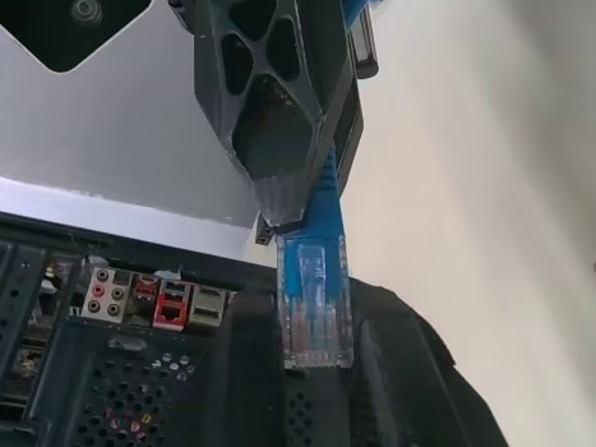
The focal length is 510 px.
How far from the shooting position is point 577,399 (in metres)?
0.15

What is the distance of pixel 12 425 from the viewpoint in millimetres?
240

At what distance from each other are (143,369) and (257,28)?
242mm

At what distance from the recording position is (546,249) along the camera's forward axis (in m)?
0.18

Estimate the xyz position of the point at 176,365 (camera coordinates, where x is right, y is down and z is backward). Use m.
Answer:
(-0.070, 0.082, -0.283)

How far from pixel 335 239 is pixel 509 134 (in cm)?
15.8

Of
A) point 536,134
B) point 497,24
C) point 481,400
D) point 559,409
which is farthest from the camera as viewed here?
point 497,24

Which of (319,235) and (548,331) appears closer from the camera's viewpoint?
(319,235)

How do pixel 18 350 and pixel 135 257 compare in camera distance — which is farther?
pixel 135 257

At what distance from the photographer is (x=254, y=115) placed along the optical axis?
0.08 m

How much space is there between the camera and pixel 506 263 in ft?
0.65

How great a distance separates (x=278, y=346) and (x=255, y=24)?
49 mm

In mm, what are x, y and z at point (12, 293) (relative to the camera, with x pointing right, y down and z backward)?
(-166, 40, -281)

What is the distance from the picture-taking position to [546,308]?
0.569ft

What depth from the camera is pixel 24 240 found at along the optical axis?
0.30 meters

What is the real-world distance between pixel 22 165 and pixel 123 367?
0.67 meters

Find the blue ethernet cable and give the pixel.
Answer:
(315,293)

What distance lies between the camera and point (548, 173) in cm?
19.0
